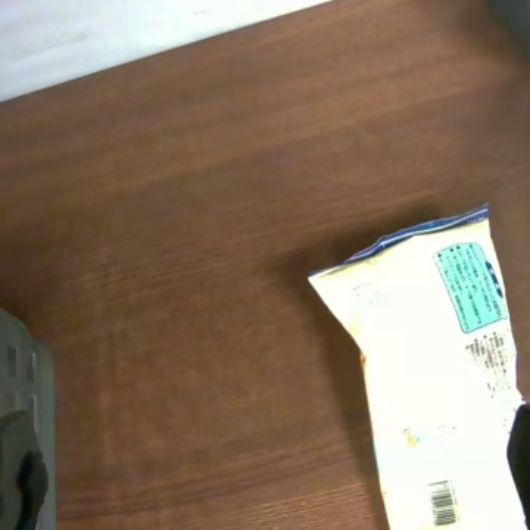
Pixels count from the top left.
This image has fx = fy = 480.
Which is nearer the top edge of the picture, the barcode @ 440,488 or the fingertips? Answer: The fingertips.
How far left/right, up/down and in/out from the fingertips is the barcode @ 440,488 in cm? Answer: Right: 10.6 centimeters, down: 19.0 centimeters, forward: 14.1 centimeters.
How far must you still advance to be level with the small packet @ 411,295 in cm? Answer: 21.3 centimeters.
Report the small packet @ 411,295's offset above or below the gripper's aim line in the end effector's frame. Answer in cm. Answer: Down: 8.9 centimeters.
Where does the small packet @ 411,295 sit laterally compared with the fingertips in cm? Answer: Right: 9.2 centimeters.
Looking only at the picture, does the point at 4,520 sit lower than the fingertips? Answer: Yes.
